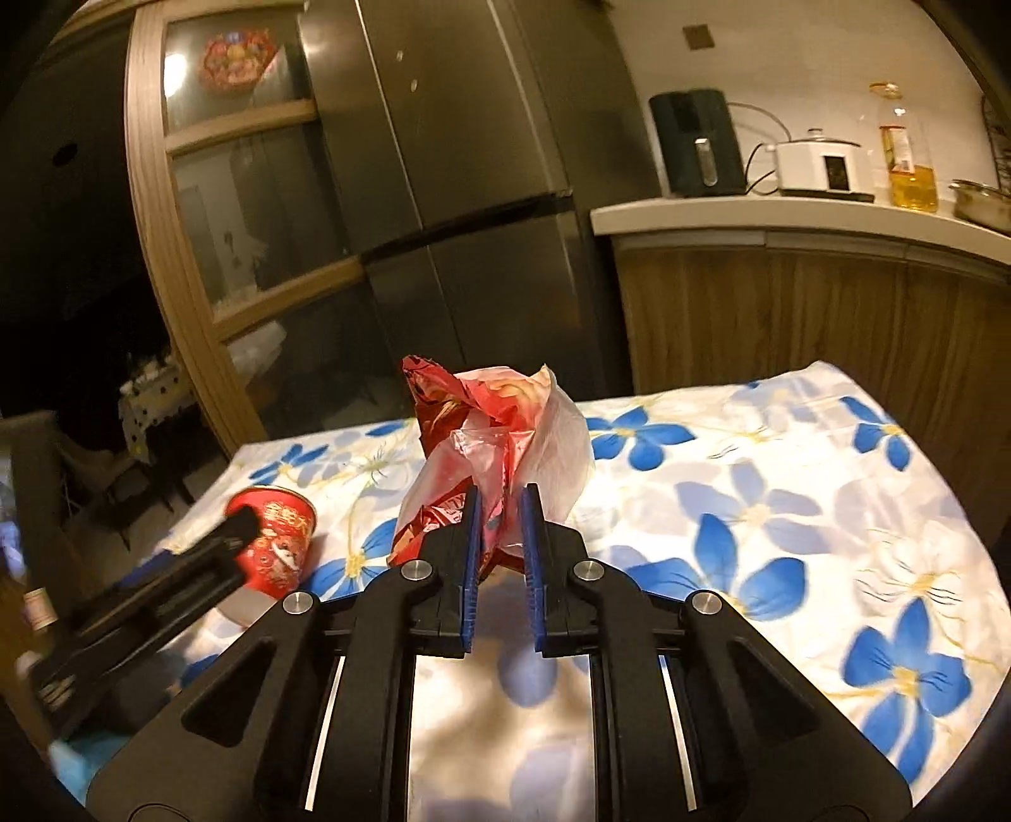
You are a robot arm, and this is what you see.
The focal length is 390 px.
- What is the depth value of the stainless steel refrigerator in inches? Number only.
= 24.7
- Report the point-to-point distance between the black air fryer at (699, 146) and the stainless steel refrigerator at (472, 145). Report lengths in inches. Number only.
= 21.3
